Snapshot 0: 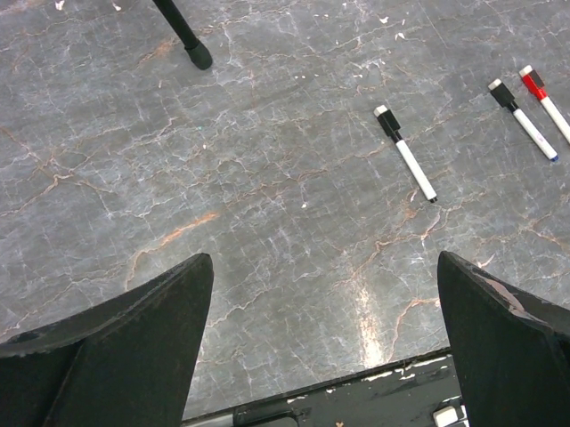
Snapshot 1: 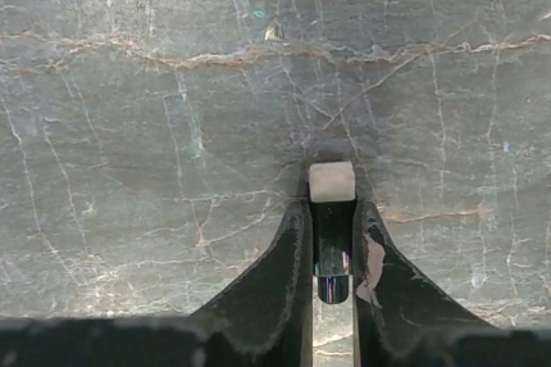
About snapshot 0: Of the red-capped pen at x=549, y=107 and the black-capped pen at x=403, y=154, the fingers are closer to the black-capped pen.
